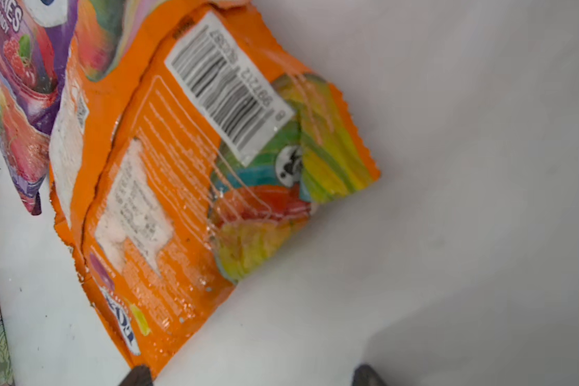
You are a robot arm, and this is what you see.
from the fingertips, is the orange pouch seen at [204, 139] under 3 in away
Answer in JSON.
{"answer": true}
